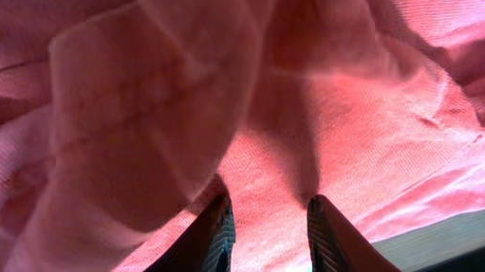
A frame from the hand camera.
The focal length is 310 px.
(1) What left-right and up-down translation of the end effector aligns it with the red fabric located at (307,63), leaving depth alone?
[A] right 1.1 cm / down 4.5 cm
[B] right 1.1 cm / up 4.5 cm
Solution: B
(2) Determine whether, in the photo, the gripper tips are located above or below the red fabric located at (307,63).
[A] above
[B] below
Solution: B
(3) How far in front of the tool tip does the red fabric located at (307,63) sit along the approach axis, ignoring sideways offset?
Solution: 0.9 cm
